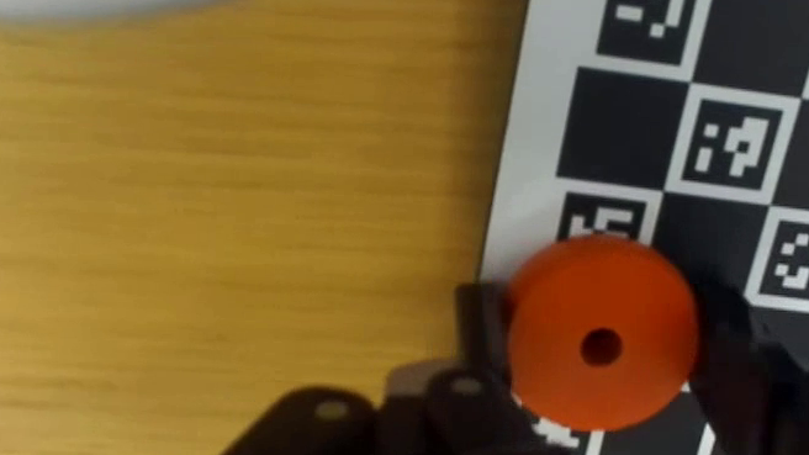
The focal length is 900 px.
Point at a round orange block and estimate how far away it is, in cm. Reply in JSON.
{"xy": [606, 345], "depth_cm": 16.5}
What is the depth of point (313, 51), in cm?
16.7
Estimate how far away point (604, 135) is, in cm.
16.0
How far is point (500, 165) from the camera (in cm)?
16.1
